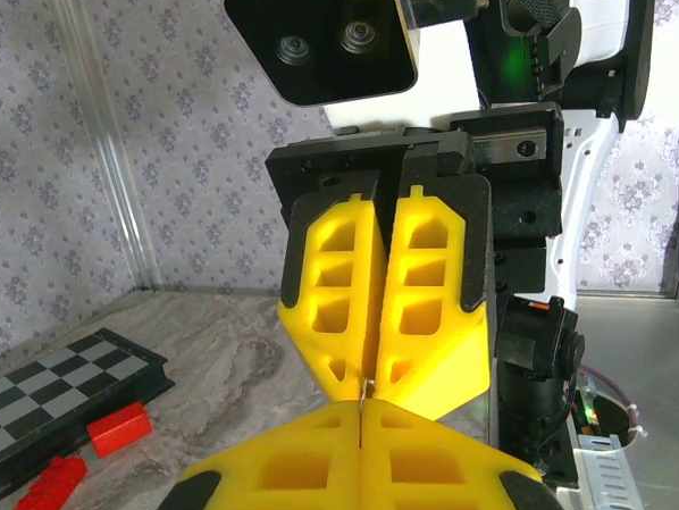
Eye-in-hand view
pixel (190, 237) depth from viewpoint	0.94 m
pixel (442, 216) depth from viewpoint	0.12 m
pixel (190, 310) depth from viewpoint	0.82 m
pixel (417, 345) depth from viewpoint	0.11 m
